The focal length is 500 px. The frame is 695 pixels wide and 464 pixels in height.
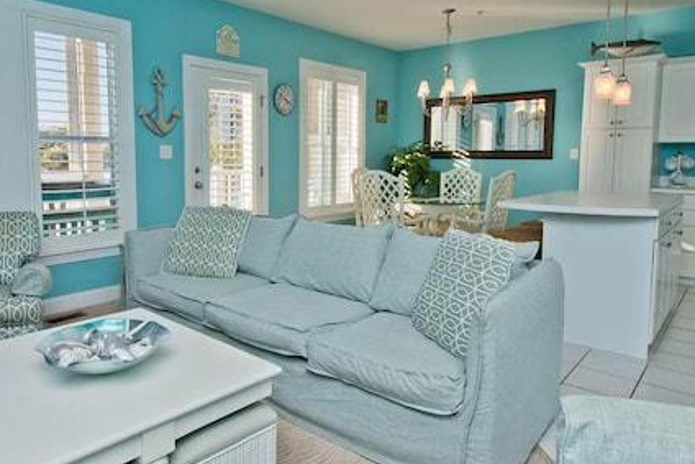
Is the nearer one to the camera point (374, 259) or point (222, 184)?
point (374, 259)

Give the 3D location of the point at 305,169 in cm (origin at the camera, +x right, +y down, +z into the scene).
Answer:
(-49, -71, 564)

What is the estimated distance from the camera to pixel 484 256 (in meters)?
2.04

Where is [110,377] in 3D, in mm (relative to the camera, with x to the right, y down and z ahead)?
(-769, 471, 1586)

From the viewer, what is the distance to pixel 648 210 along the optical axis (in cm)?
291

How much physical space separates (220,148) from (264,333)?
111 inches

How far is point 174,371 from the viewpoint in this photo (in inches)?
65.6

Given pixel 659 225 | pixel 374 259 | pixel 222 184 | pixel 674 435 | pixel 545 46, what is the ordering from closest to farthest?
pixel 674 435 → pixel 374 259 → pixel 659 225 → pixel 222 184 → pixel 545 46

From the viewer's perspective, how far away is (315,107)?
5708 millimetres

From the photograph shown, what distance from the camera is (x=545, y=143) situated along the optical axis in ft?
19.6

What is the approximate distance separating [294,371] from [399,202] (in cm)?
233

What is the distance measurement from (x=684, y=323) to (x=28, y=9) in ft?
16.8

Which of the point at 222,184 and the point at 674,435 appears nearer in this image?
the point at 674,435

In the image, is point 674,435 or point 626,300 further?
point 626,300

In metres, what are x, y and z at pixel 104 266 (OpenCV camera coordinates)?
(-1.96, 0.28, 3.88)

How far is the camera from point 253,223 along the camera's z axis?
3206 millimetres

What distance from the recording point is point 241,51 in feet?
15.6

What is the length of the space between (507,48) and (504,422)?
5.21 meters

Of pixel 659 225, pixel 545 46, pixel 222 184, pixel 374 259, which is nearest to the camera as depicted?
pixel 374 259

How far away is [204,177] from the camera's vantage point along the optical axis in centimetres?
451

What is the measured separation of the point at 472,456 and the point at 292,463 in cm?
68

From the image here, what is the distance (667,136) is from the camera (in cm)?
506

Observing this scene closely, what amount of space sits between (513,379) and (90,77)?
3.50 metres
